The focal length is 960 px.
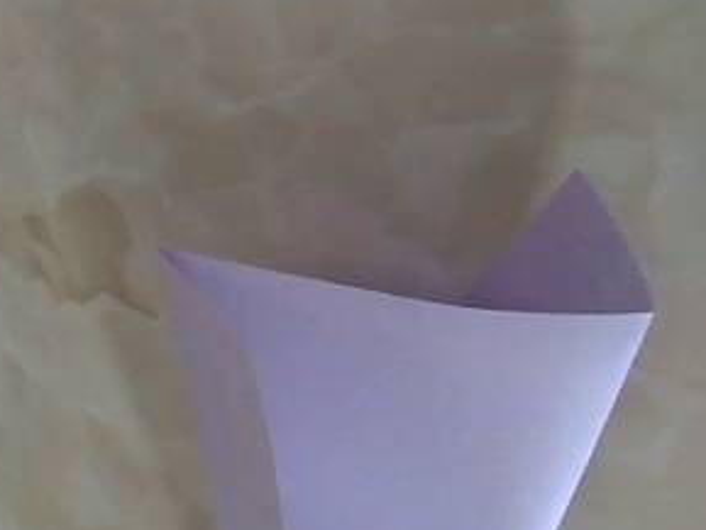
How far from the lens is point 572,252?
0.13 m

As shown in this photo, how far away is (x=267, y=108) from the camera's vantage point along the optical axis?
0.506ft

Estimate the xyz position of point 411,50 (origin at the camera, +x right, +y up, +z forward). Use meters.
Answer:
(0.008, 0.030, 0.133)

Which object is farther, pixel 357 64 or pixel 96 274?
pixel 96 274

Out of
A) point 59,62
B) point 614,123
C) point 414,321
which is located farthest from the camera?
point 59,62

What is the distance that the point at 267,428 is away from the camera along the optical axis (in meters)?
0.16

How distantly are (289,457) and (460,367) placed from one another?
3.6 cm

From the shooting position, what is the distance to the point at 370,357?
5.64 inches

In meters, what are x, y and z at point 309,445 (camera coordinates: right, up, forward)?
(-0.007, -0.029, 0.153)

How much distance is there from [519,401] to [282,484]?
45mm

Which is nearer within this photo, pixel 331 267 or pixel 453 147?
pixel 453 147

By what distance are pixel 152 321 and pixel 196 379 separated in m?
0.02

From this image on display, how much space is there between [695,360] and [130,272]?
0.371 ft

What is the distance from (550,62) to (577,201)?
18mm

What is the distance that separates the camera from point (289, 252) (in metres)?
0.16

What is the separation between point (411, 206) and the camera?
0.465ft

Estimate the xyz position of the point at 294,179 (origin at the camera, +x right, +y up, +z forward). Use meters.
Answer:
(-0.010, 0.014, 0.155)

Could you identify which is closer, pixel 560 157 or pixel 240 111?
pixel 560 157

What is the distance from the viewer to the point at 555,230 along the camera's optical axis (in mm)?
128

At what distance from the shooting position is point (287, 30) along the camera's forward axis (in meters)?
0.15

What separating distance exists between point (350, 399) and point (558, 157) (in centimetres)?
4.8

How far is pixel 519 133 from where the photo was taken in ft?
0.42

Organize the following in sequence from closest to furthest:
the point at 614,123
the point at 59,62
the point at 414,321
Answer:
1. the point at 614,123
2. the point at 414,321
3. the point at 59,62
